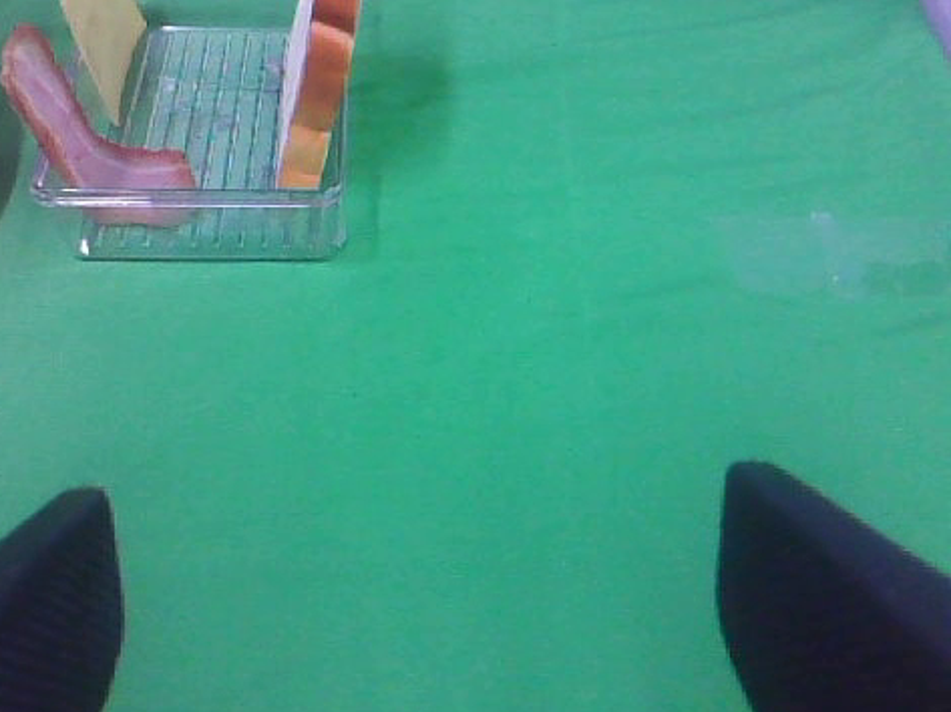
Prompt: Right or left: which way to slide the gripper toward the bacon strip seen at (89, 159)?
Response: left

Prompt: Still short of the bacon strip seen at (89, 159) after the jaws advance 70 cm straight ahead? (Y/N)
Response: N

